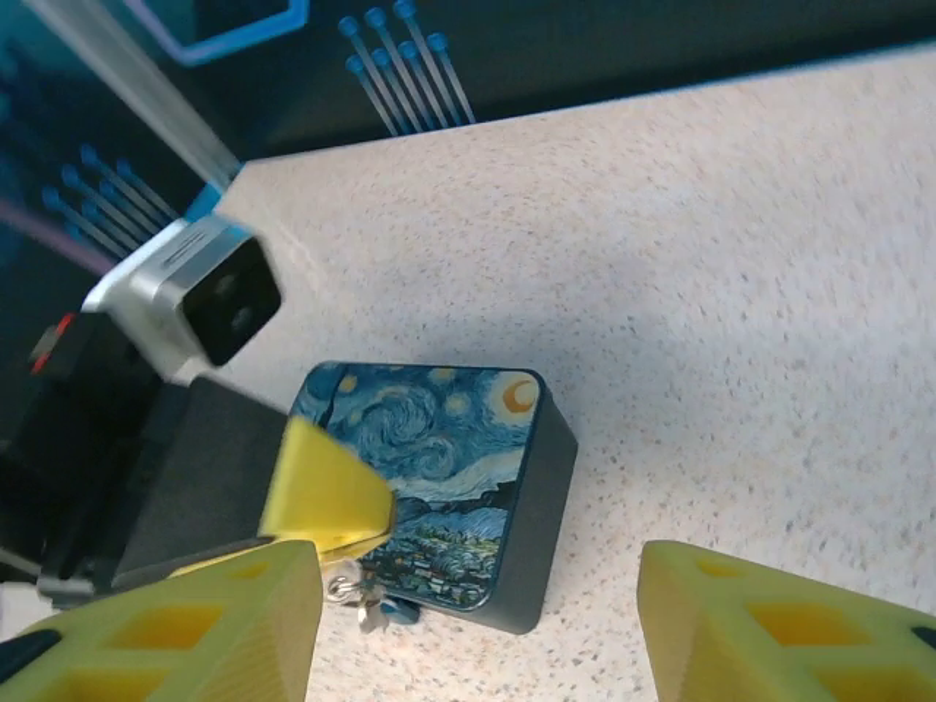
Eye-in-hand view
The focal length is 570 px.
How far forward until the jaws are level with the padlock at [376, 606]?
Looks like 15.6 cm.

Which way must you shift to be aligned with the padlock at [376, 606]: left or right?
Going by the photo, left.

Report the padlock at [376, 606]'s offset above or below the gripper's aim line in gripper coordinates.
The gripper should go 19.4 cm down.

